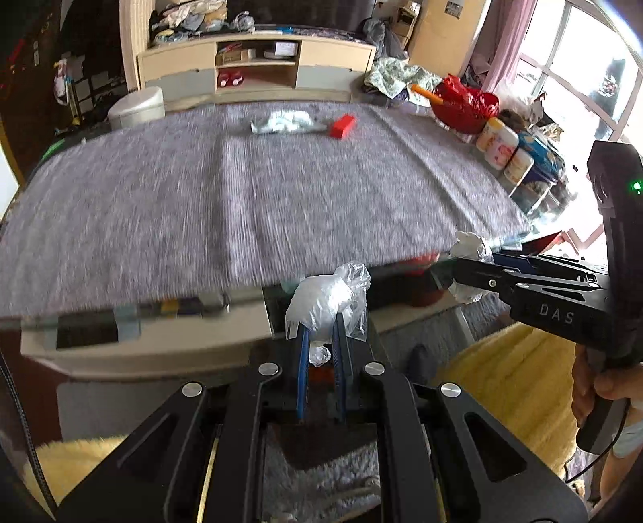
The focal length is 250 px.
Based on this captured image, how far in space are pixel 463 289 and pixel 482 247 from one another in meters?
0.034

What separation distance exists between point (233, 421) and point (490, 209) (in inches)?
17.16

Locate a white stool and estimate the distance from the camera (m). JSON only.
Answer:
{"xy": [137, 107], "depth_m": 0.742}

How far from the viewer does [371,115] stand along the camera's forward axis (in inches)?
17.79

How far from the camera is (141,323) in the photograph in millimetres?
296

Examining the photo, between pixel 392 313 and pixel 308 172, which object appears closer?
pixel 308 172

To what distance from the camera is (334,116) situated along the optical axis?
1.358 ft

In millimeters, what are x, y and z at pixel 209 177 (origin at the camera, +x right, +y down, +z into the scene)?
(-137, -100, 267)

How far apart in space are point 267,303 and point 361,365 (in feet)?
1.010

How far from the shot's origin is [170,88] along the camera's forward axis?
1012 mm

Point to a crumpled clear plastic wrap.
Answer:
(328, 300)

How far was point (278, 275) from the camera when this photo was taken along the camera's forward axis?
209mm

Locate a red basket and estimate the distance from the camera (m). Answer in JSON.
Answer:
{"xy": [464, 105], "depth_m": 0.450}

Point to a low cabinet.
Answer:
[257,66]

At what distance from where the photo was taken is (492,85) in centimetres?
112.4

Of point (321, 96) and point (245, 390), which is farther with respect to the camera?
point (321, 96)

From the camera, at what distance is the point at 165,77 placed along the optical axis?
3.086 feet

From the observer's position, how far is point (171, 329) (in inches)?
12.05

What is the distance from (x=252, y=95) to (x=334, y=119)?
1236 mm

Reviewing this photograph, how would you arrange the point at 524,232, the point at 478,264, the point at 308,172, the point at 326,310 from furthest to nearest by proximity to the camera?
the point at 524,232 > the point at 308,172 > the point at 478,264 > the point at 326,310

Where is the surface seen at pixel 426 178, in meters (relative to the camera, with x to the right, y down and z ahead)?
(0.159, -0.123, 0.341)
